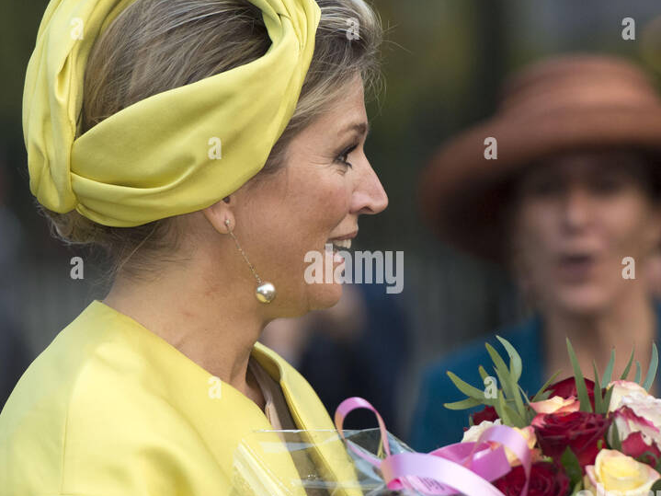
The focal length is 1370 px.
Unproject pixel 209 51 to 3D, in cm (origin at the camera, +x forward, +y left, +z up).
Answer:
(238, 21, 34)

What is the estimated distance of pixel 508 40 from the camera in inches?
386

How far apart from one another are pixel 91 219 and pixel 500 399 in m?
0.80

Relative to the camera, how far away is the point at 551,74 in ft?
16.0

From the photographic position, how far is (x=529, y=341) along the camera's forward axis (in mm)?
4620

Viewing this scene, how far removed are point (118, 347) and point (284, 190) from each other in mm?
419

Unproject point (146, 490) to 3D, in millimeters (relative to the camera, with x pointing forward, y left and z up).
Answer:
(2146, 290, -382)

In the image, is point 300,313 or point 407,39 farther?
point 407,39

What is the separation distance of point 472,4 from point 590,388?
25.4 feet

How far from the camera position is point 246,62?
2.40m

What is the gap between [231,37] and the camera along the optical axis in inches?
94.5

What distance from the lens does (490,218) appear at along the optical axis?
4884 mm

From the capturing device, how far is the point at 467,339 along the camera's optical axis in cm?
924

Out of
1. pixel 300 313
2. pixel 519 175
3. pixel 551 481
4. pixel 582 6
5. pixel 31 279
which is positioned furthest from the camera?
pixel 582 6

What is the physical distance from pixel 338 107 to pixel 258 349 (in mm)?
565

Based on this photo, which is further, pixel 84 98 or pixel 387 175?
pixel 387 175

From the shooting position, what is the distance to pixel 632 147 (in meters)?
4.55

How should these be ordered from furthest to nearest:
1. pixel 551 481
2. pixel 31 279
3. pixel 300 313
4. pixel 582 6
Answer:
pixel 582 6 → pixel 31 279 → pixel 300 313 → pixel 551 481

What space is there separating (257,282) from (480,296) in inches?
274

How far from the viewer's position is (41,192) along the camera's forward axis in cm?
245

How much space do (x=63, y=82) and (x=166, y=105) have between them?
0.71 ft

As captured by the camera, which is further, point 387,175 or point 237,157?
point 387,175

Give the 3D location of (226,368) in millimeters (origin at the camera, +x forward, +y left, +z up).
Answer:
(2543, 194, -225)
